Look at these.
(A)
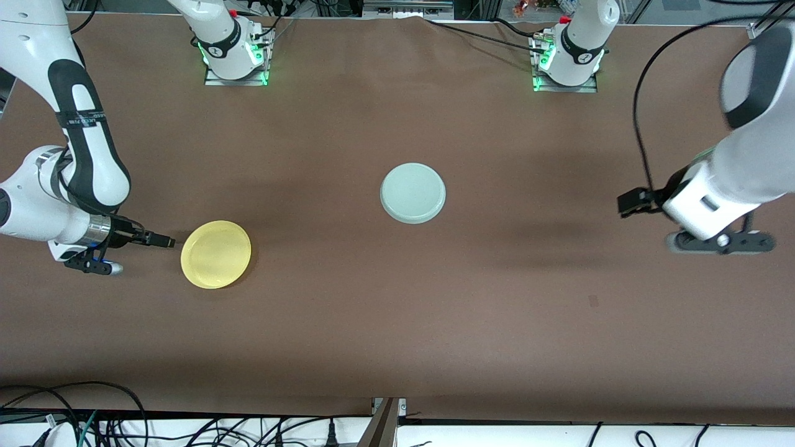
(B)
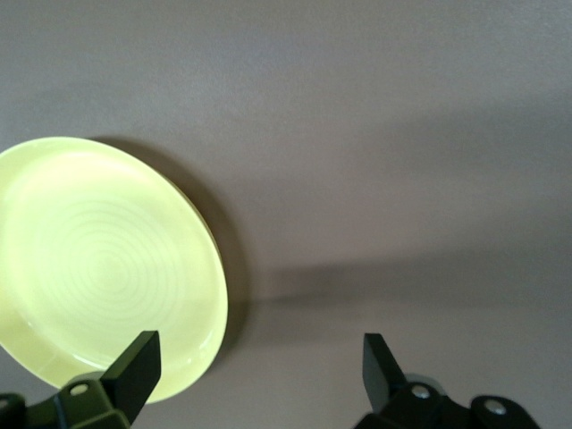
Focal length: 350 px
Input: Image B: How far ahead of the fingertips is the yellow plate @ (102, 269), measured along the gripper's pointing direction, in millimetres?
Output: Roughly 67 mm ahead of the tips.
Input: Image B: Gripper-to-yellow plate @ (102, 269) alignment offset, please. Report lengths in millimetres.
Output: Move 112 mm left and 17 mm up.
